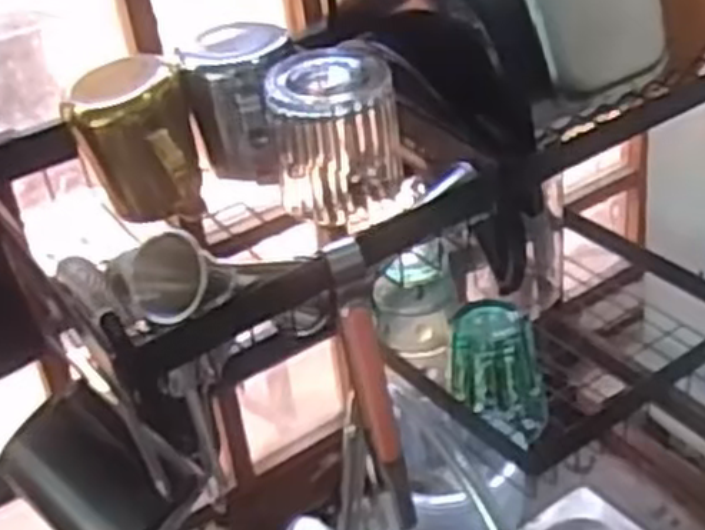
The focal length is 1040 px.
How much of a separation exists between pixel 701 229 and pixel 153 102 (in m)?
0.523

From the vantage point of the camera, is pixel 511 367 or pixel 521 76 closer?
pixel 521 76

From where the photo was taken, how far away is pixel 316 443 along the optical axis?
1043 mm

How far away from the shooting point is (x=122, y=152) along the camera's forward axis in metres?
0.694

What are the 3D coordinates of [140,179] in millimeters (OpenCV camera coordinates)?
(-142, -58, 706)

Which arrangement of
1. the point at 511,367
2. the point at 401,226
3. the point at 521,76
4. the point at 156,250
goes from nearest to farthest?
the point at 156,250 < the point at 401,226 < the point at 521,76 < the point at 511,367

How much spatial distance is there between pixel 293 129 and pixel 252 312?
0.526 ft

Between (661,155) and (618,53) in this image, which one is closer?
(618,53)

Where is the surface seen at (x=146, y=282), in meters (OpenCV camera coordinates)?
(-0.100, 0.008, 0.512)

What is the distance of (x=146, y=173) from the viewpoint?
2.307 feet

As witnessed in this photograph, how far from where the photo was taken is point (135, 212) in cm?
72.1

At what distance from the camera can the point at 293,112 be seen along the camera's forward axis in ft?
2.120

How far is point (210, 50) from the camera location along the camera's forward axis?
715 millimetres

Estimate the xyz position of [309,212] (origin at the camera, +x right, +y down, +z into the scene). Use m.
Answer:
(-0.030, -0.037, 0.720)

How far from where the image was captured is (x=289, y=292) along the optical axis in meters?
0.561

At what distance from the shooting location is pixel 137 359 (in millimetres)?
522

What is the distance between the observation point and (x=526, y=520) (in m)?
1.014

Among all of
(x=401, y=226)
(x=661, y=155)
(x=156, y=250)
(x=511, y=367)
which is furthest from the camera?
(x=661, y=155)

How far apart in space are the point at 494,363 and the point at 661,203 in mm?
280

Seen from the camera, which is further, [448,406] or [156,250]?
[448,406]

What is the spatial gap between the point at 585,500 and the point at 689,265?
304 millimetres

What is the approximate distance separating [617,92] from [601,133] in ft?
0.177

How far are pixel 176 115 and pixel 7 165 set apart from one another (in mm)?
119
